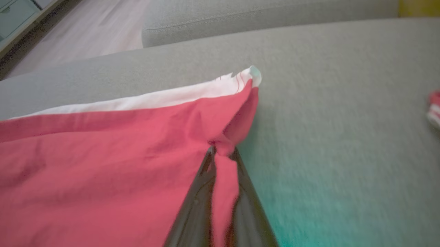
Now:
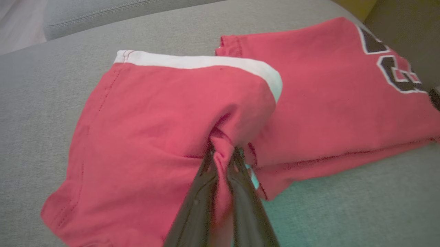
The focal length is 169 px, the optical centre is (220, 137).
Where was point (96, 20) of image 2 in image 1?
[197, 28]
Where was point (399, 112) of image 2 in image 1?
out of view
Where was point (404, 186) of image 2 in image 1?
out of view
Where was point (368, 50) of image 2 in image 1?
out of view
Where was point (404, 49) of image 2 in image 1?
out of view
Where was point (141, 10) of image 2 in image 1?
[250, 20]
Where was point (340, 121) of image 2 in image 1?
out of view
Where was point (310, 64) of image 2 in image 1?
out of view
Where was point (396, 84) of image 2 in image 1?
out of view
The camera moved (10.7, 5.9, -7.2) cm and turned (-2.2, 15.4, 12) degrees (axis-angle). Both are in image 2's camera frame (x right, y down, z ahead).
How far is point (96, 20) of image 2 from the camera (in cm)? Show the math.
In image 1: (197, 28)
Lens distortion: too large to triangulate
Depth by eye ≈ 38.0 cm
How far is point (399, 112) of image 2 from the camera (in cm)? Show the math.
In image 1: out of view, so can't triangulate
Depth by eye ≈ 16.3 cm
